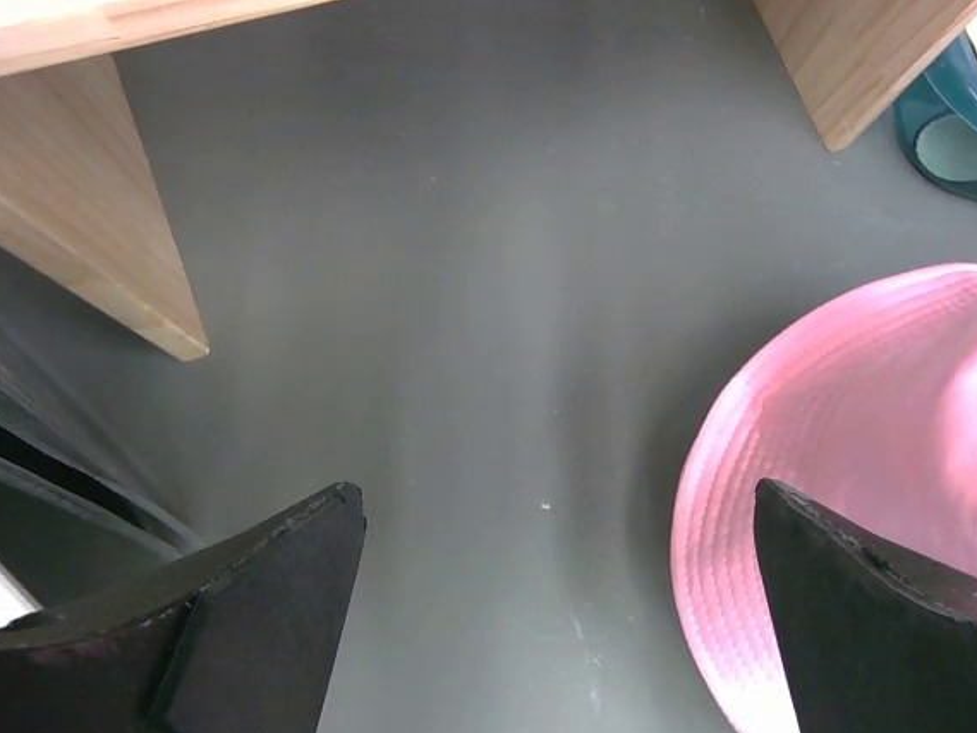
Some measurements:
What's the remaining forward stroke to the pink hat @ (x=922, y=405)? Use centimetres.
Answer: 4.2 cm
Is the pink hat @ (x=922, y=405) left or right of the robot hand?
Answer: right
